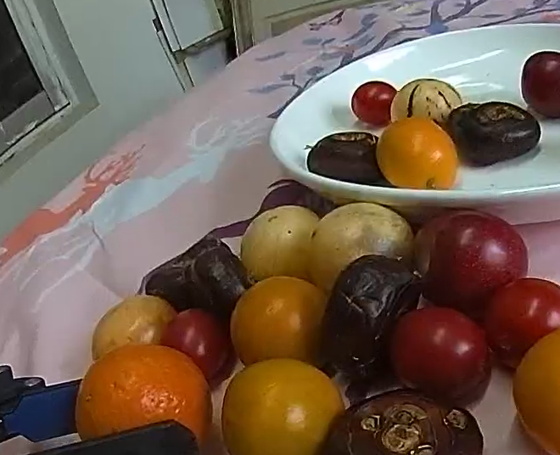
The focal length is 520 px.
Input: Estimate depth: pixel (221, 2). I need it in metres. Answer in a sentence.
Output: From the viewpoint of this photo, pixel (221, 2) is 1.635 metres away.
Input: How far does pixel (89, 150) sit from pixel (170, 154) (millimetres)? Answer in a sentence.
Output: The distance separating pixel (170, 154) and pixel (89, 150) is roughly 1072 millimetres.
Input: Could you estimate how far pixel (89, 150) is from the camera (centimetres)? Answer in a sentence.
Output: Pixel (89, 150) has a depth from the camera of 140.7 centimetres.
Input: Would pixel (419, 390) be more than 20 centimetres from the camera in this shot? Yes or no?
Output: no
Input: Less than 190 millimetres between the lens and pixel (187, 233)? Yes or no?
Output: no
